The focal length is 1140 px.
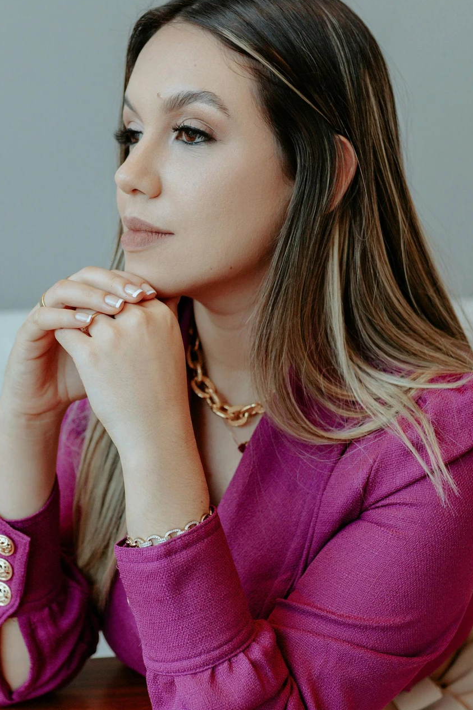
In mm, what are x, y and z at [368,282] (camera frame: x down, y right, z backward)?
(-80, 146, -1264)

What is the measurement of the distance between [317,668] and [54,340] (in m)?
0.43

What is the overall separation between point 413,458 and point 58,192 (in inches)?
45.9

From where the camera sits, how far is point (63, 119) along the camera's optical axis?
2065 mm

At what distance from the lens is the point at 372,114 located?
123 cm

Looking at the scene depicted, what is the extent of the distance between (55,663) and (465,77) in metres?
1.49

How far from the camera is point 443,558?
1.10 meters

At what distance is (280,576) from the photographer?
1.23 meters

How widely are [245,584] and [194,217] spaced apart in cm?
40

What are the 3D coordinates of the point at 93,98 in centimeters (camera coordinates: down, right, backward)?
(-47, -26, -207)

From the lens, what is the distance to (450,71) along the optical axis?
87.2 inches

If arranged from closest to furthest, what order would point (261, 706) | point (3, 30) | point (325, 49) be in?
point (261, 706), point (325, 49), point (3, 30)

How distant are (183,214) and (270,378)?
0.67ft

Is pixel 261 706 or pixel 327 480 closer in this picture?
pixel 261 706

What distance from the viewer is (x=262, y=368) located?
124 centimetres

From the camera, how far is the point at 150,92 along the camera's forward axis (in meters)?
1.18

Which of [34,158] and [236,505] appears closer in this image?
[236,505]

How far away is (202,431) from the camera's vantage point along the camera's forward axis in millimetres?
1384

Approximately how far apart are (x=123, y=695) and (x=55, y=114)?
3.93ft

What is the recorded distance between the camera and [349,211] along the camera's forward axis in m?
1.25

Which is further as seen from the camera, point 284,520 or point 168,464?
point 284,520

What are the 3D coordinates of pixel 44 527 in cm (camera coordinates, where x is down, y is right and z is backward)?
(18, -21, -122)

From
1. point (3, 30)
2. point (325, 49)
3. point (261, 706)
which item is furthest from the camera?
point (3, 30)
